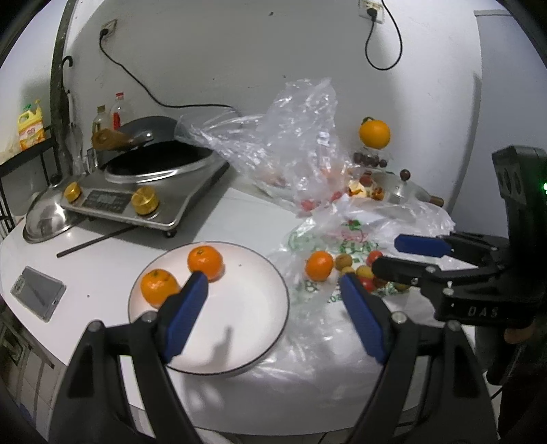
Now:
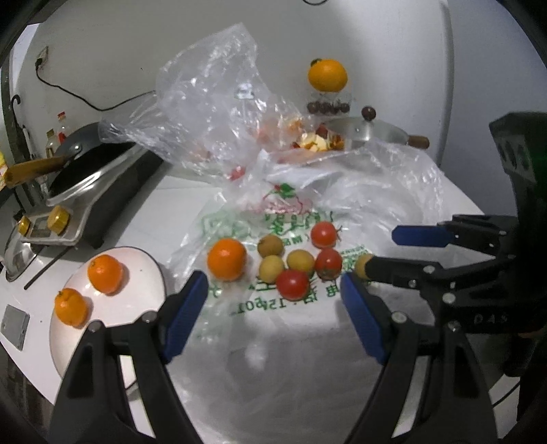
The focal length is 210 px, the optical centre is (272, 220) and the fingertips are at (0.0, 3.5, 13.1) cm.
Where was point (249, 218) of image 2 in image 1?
[327, 240]
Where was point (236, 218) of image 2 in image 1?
[318, 238]
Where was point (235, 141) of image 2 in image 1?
[312, 178]
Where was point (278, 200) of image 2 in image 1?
[347, 230]
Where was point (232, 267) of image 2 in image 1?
[326, 271]
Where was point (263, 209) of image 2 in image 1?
[336, 235]
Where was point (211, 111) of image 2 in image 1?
[298, 149]
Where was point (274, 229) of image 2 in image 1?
[340, 250]
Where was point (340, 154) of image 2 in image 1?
[391, 206]
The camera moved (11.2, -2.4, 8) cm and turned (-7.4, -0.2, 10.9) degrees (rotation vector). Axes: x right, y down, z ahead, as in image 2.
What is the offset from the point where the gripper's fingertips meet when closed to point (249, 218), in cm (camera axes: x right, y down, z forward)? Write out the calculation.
Match in image 1: (327, 240)
Lens distortion: small
Corrected for the turn = (327, 240) rotated by (7.4, 0.2, -10.9) degrees = (328, 202)
Shift in x = 328 - 249 = 79 px
Pixels from centre = 328 - 272 = 56 px
Depth = (focal length × move right - pixels from centre × move ahead) / shift = (210 × 11.2 - 56 × 8) / 79 = (2352 - 448) / 79 = 1904 / 79 = 24.1 cm
Right of the camera = (x - centre x) × depth / focal length = (249 - 272) × 24.1 / 210 = -2.6 cm
Down from the camera = (y - centre y) × depth / focal length = (218 - 220) × 24.1 / 210 = -0.2 cm
Offset = (right, down, depth) - fingertips = (-2.6, -0.2, 24.1) - (0.0, 3.5, 13.1) = (-2.6, -3.7, 11.0) cm
Between the fingers? no
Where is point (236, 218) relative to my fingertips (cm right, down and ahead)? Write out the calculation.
Match in image 1: (318, 238)
Lens distortion: small
Corrected for the turn = (318, 238) rotated by (7.4, 0.2, -10.9) degrees = (319, 202)
Shift in x = 319 - 236 = 83 px
Pixels from centre = 319 - 272 = 47 px
Depth = (focal length × move right - pixels from centre × move ahead) / shift = (210 × 11.2 - 47 × 8) / 83 = (2352 - 376) / 83 = 1976 / 83 = 23.8 cm
Right of the camera = (x - centre x) × depth / focal length = (236 - 272) × 23.8 / 210 = -4.1 cm
Down from the camera = (y - centre y) × depth / focal length = (218 - 220) × 23.8 / 210 = -0.2 cm
Offset = (right, down, depth) - fingertips = (-4.1, -0.2, 23.8) - (0.0, 3.5, 13.1) = (-4.1, -3.7, 10.7) cm
Between the fingers? no
